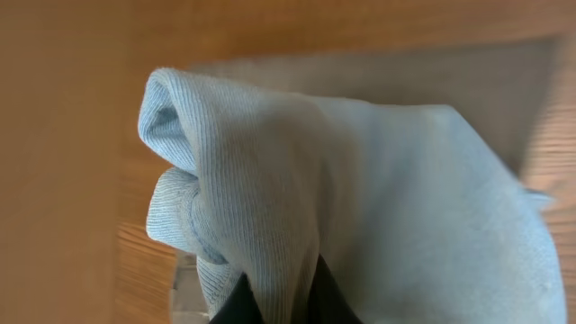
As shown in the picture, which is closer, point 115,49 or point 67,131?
point 115,49

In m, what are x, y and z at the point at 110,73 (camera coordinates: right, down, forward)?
(-0.290, -0.145, 0.469)

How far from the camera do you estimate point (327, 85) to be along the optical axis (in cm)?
30.2

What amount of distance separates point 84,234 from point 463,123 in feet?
1.90

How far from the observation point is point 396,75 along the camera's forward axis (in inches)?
10.75

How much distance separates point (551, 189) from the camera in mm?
222

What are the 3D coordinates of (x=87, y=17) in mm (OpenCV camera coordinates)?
(-341, -246, 488)

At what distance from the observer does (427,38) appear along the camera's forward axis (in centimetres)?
26.2

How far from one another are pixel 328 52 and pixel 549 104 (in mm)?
193

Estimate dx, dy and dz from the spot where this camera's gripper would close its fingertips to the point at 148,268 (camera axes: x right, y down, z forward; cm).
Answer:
(-20.3, 12.0, 32.7)

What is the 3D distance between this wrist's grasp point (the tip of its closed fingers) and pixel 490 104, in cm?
23.6

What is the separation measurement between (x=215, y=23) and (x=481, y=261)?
380 mm

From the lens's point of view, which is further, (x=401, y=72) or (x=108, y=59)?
(x=108, y=59)

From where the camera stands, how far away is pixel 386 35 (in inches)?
10.95

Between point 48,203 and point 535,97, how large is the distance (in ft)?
2.29

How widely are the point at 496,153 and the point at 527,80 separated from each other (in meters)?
0.06

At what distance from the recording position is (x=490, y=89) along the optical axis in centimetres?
24.0

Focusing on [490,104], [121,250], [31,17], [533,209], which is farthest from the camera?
[31,17]

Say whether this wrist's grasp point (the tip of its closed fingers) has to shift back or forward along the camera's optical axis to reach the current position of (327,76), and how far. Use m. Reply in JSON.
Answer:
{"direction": "forward", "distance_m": 0.207}

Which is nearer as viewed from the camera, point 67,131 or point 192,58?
point 192,58

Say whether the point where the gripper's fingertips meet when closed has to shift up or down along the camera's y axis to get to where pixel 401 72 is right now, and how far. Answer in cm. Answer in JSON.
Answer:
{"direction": "up", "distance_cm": 11.8}

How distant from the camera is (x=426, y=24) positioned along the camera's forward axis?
26.3 cm

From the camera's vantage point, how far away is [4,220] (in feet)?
1.68

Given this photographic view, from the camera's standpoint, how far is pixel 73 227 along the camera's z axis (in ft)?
1.67

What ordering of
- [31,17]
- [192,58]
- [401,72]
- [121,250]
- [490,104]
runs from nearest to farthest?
[490,104] < [401,72] < [192,58] < [121,250] < [31,17]

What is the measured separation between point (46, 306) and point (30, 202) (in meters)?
0.20

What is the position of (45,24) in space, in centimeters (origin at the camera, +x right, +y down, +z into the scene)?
(-41.1, -23.3, 48.7)
